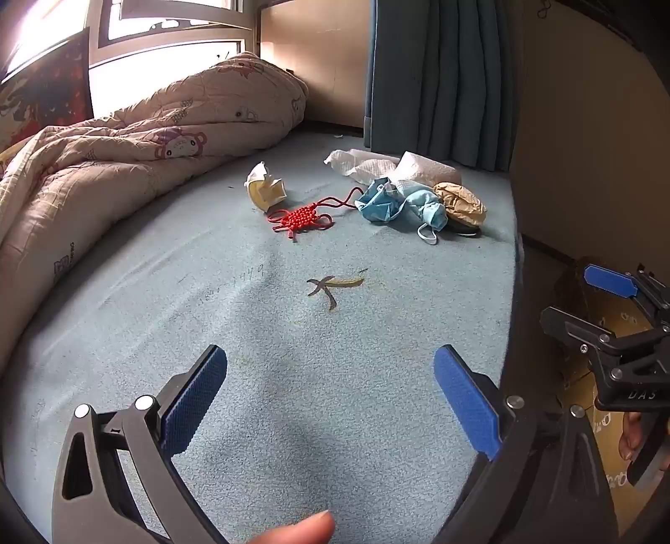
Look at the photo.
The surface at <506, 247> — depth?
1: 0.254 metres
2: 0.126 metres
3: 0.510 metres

1

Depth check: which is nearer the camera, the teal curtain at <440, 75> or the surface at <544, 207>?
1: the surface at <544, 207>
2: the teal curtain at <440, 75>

2

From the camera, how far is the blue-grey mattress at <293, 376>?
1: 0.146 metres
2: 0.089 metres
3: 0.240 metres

1

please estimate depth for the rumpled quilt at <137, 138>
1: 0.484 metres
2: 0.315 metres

2

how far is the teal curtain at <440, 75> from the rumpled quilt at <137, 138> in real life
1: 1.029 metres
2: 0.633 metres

2

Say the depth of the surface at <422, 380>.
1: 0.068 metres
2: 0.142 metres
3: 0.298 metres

2

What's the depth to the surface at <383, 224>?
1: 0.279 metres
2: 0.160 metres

1

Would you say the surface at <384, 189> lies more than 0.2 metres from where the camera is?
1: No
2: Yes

2

